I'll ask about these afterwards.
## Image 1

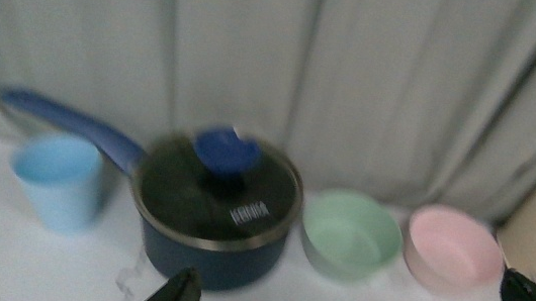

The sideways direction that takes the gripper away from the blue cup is right.
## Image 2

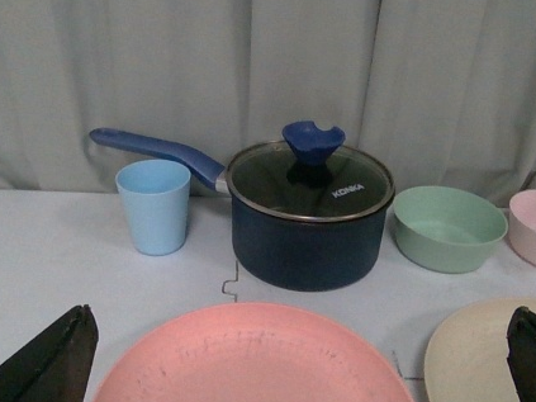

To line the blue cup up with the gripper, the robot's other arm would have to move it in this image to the right.
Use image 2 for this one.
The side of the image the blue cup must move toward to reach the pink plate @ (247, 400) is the right.
